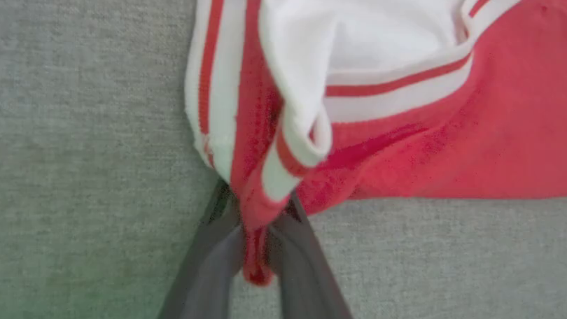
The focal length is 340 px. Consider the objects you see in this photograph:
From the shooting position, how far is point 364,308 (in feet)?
0.397

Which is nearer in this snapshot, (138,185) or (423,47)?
(138,185)

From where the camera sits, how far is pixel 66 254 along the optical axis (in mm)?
83

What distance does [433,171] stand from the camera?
0.421 ft

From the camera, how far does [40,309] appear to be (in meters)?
0.080

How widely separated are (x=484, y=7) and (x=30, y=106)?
0.530ft

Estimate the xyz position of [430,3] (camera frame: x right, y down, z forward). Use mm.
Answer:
(52, -56, 126)

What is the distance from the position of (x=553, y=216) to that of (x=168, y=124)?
173mm

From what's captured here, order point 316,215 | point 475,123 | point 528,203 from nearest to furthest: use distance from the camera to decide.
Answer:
point 316,215 < point 475,123 < point 528,203

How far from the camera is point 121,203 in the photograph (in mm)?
89

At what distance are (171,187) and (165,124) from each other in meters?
0.018

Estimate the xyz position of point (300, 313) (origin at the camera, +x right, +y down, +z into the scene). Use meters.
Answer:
(0.003, 0.029, 0.065)

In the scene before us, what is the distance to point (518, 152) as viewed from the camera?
15.1cm

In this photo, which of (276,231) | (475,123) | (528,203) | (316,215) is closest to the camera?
(276,231)

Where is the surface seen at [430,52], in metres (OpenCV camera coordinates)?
(0.050, -0.037, 0.121)

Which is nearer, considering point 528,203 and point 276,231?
point 276,231

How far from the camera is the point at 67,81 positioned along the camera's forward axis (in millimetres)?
85

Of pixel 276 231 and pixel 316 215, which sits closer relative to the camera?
pixel 276 231

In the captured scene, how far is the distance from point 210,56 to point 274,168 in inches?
1.65

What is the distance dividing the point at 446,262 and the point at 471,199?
0.088 feet

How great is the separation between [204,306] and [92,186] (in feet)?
0.158

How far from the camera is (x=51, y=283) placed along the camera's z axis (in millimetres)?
81

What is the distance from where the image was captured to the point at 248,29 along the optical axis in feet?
0.328
